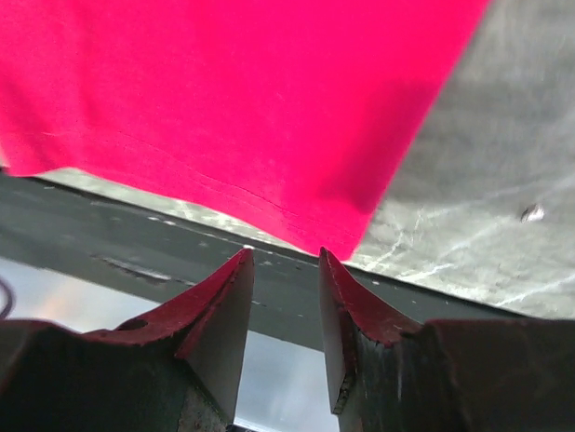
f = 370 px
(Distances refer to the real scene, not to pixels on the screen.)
Between the spot at (396,281) and the spot at (308,90), what's the distance? Answer: 127 mm
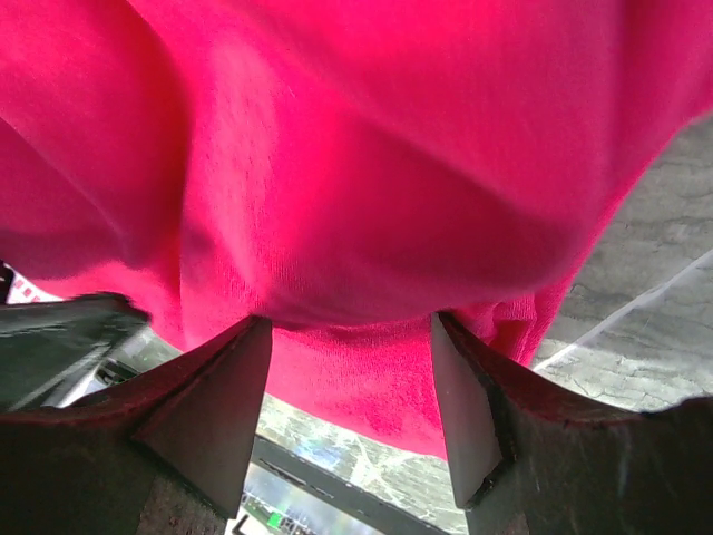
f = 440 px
Between the spot at (26,181) and the spot at (79,132), what's the distance? Answer: 38 mm
